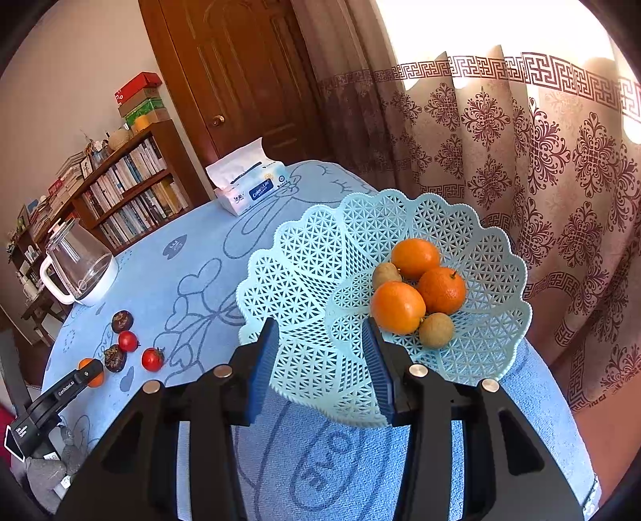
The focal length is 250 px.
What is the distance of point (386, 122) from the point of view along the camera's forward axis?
864 millimetres

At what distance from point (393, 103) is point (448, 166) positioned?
37.4cm

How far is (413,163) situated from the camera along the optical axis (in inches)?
30.79

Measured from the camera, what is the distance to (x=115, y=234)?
121.9 cm

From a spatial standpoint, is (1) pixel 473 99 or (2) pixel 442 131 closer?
(1) pixel 473 99

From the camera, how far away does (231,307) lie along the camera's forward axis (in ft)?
0.846

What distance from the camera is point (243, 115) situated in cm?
114.8

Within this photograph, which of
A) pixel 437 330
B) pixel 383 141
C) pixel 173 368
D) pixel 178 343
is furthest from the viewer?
pixel 383 141

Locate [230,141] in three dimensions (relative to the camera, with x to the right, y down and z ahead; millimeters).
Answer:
(-507, -678, 1220)

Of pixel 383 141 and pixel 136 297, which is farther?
pixel 383 141

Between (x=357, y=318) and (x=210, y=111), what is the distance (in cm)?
140.9

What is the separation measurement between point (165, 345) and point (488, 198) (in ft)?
2.307

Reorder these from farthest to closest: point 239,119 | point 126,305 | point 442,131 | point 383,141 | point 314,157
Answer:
point 314,157, point 239,119, point 383,141, point 442,131, point 126,305

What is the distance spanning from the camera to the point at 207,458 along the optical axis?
4.0 centimetres

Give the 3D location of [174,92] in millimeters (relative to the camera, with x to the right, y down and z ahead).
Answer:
(-819, -951, 968)

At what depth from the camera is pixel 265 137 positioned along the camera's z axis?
124.5 cm

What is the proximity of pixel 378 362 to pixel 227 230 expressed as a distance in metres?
0.365

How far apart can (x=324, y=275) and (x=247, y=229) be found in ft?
0.616

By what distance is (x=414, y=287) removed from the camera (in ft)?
0.643

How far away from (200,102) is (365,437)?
1.523 meters

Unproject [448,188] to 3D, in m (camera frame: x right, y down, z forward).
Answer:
(0.414, -0.231, 0.697)

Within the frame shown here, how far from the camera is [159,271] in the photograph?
0.369 metres

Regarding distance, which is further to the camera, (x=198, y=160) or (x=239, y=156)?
(x=198, y=160)
